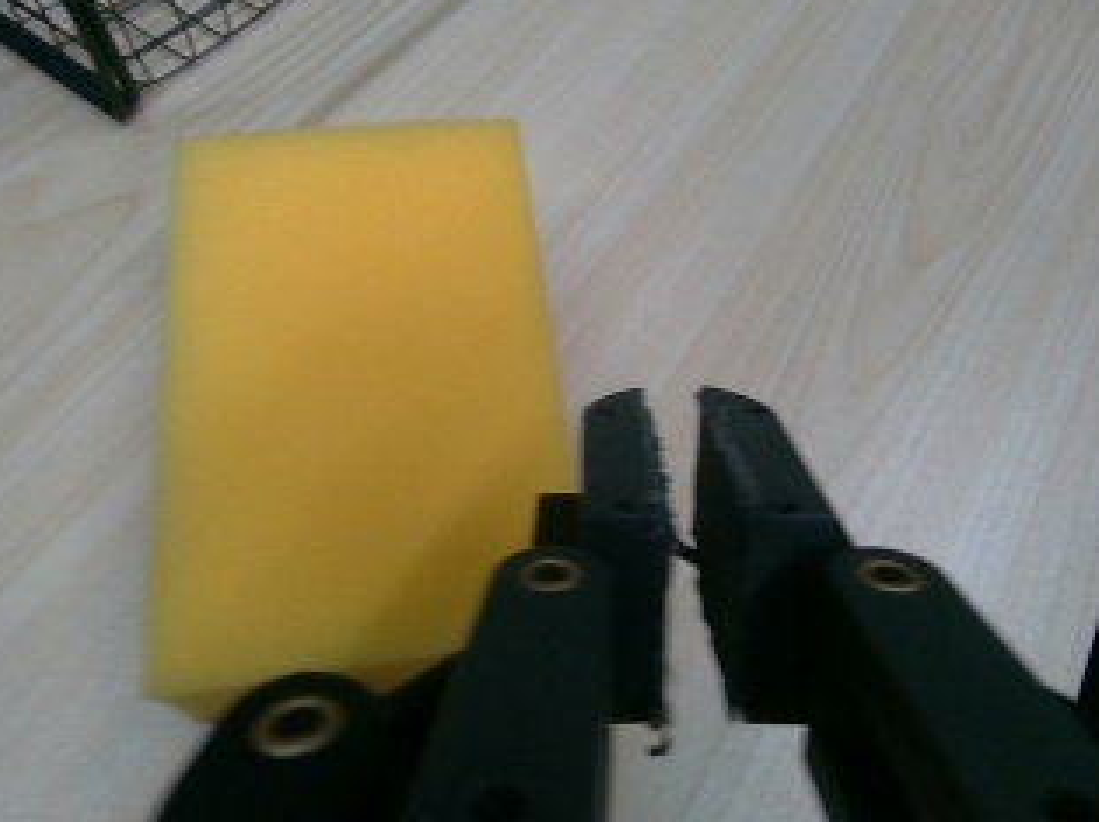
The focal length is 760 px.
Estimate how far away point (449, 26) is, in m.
0.214
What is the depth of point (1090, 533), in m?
0.171
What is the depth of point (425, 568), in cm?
12.0
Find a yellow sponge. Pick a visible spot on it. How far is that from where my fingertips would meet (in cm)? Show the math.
Where the fingertips would meet: at (674, 446), depth ≈ 11.2 cm
Yellow sponge: at (365, 428), depth ≈ 12.9 cm
Forward = object depth − fingertip depth = 12.9 − 11.2 = 1.7 cm
Right of the fingertips ≈ -5.1 cm
Down from the fingertips ≈ -0.2 cm
Distance = √(forward² + right² + down²) = √(1.7² + (-5.1)² + (-0.2)²) = 5.4 cm
